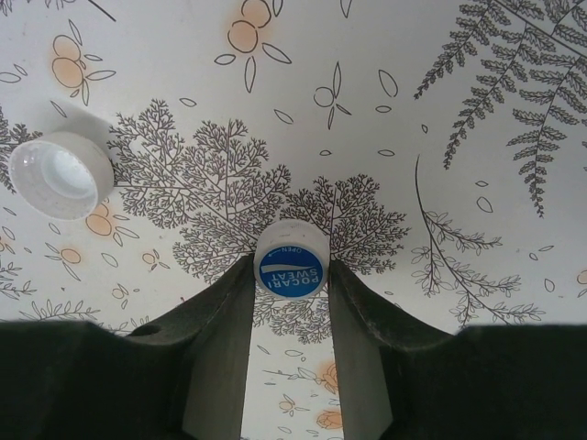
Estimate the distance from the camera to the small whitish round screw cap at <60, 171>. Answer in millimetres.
135mm
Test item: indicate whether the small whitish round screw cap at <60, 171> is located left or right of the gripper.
left
